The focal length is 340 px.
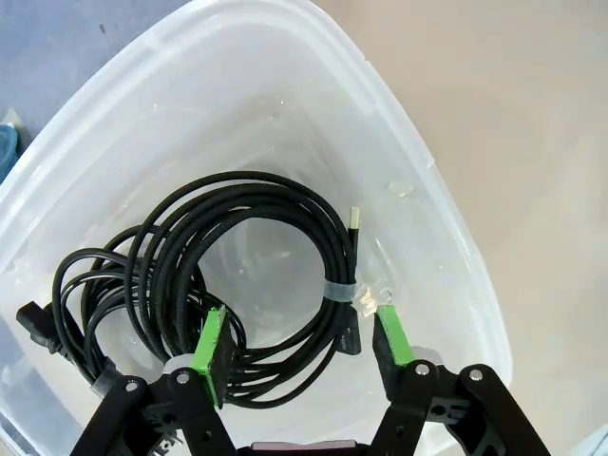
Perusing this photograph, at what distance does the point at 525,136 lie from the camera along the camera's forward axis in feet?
0.664

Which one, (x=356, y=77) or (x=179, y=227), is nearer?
(x=356, y=77)

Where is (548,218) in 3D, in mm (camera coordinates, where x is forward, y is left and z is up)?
(217, -188, 12)

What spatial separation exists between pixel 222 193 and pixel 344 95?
0.300 feet

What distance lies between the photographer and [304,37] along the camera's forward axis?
0.312 feet

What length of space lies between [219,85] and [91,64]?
1296 mm

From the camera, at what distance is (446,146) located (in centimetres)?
20.8

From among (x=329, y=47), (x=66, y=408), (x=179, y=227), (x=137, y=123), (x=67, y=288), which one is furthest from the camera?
(x=66, y=408)

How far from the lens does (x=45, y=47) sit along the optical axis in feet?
3.275

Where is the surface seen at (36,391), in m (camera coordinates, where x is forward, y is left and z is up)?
(0.208, 0.227, -0.135)

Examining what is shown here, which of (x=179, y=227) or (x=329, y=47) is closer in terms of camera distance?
(x=329, y=47)

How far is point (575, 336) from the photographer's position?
24.4 cm

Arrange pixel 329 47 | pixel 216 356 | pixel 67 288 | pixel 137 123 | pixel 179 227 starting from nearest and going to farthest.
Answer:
pixel 329 47, pixel 216 356, pixel 137 123, pixel 179 227, pixel 67 288

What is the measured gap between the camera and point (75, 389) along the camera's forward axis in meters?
0.242

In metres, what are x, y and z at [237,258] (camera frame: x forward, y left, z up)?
(0.229, 0.043, -0.017)

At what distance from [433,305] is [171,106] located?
213 mm

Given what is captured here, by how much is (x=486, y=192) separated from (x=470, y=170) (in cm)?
2.0

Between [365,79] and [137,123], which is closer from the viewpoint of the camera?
[365,79]

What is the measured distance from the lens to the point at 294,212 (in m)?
0.181

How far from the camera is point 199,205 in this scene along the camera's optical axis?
172 mm

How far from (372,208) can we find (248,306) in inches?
4.28

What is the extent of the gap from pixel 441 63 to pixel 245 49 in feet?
0.461

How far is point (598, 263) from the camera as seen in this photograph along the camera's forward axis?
225 millimetres
